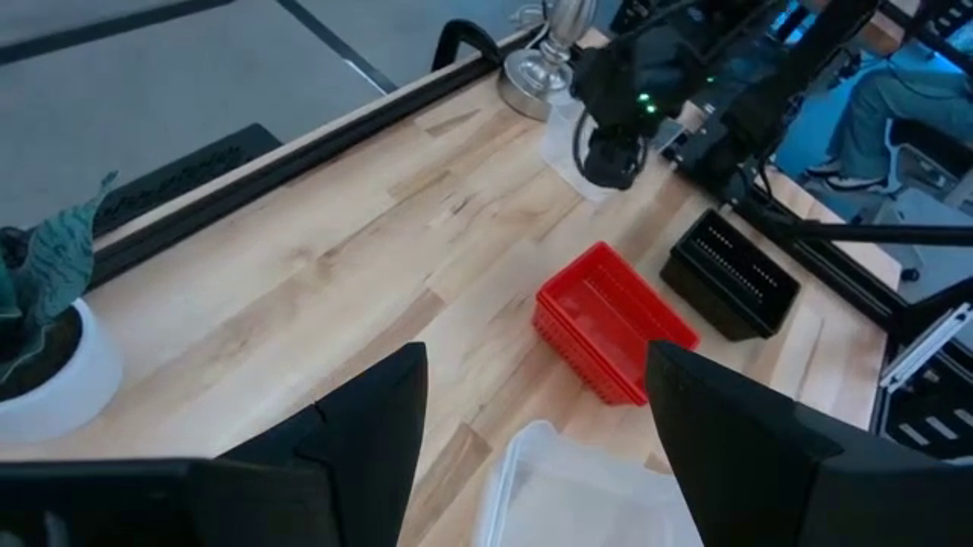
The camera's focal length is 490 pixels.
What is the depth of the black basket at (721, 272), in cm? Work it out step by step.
Actual span ≈ 15.6 cm
Edges: (682, 240), (780, 326)
Span in pixels = √((780 - 682)² + (326 - 240)²) = 130 px
Distance from the camera = focal length × actual span / span in pixels = 490 × 15.6 / 130 = 58.8 cm
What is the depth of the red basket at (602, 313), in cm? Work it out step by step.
Actual span ≈ 12.6 cm
Edges: (572, 366), (650, 289)
Span in pixels = √((650 - 572)² + (366 - 289)²) = 110 px
Distance from the camera = focal length × actual span / span in pixels = 490 × 12.6 / 110 = 56.1 cm
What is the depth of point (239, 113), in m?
1.72
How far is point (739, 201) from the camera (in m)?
0.77
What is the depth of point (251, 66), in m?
1.85
